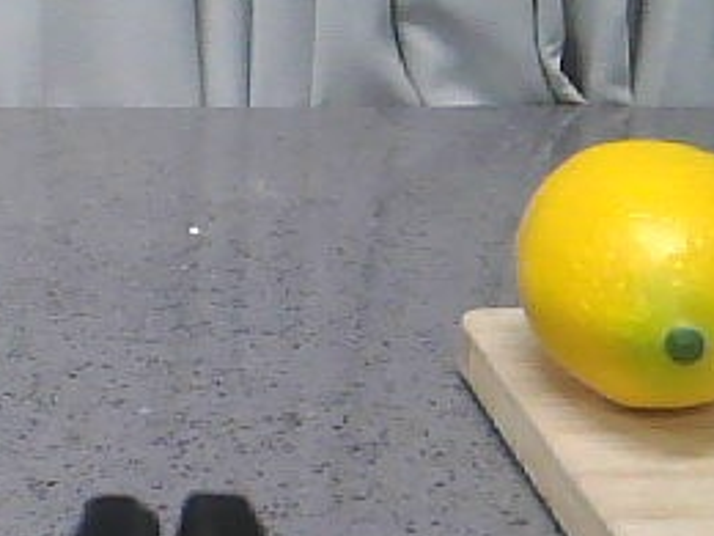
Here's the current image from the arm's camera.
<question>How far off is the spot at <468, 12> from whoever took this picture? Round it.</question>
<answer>73 cm.</answer>
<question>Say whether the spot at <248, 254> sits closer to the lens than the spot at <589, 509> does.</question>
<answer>Nope.</answer>
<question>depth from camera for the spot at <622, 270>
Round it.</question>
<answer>33 cm.</answer>
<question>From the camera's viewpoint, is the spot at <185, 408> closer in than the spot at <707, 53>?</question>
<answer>Yep.</answer>
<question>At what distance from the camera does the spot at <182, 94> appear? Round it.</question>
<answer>72 cm.</answer>
